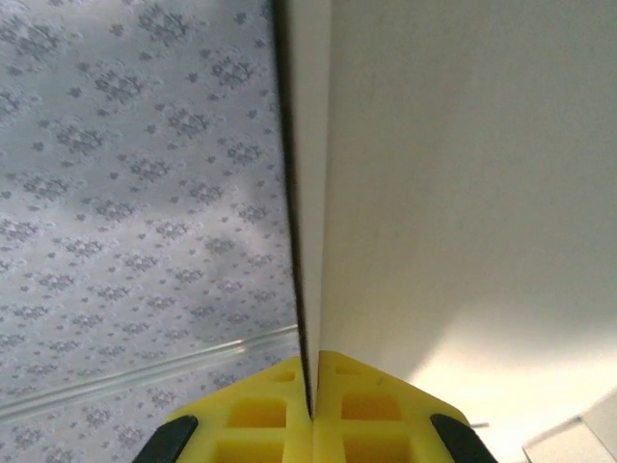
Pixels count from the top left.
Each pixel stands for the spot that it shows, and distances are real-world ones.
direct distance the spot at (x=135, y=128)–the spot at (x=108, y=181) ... 0.09 m
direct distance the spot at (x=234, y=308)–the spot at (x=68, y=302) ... 0.30 m
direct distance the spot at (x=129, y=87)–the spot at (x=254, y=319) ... 0.55 m
